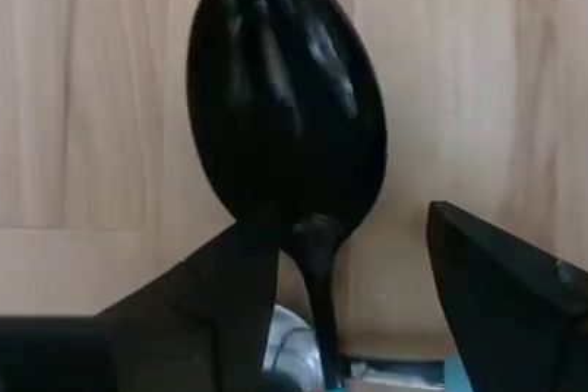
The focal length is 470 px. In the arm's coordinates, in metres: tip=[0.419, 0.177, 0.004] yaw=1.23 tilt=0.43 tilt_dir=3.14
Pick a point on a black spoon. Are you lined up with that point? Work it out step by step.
Black spoon: at (281, 92)
Spot straight below the gripper: (352, 218)
Gap right in the picture ≈ -0.014 m
Gap up in the picture ≈ 0.028 m
Picture right, in the arm's axes = (cos(yaw), sin(yaw)) = (cos(1.23), sin(1.23)) = (0.334, 0.942)
Picture up, in the arm's axes = (-sin(yaw), cos(yaw)) = (-0.942, 0.334)
Move = gap right × picture right + gap up × picture up = -0.014 × (0.334, 0.942) + 0.028 × (-0.942, 0.334) = (-0.031, -0.004) m
Goal = tip + move = (0.419, 0.177) + (-0.031, -0.004) = (0.388, 0.173) m
Distance to move = √((-0.031)² + (-0.004)²) = 0.031 m
Lined up (within 0.02 m)? 0.031 ≥ 0.02, so no
